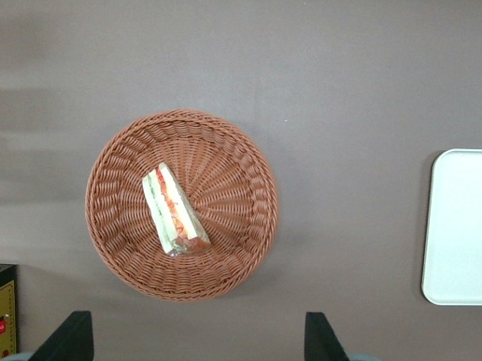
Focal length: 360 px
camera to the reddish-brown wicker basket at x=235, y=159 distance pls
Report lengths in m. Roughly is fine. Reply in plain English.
From the viewpoint of this photo, the reddish-brown wicker basket at x=235, y=159 is 0.58 m away.

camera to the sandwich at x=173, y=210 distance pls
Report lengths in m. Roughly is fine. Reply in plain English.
From the viewpoint of this photo, the sandwich at x=173, y=210 is 0.51 m away.

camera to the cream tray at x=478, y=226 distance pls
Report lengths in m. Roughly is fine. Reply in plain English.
From the viewpoint of this photo, the cream tray at x=478, y=226 is 0.60 m away.

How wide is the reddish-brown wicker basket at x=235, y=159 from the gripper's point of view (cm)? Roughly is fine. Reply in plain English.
The reddish-brown wicker basket at x=235, y=159 has a width of 29 cm.

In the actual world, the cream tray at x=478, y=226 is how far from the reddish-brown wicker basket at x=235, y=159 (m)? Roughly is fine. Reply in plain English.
The vector from the cream tray at x=478, y=226 to the reddish-brown wicker basket at x=235, y=159 has a length of 0.42 m.

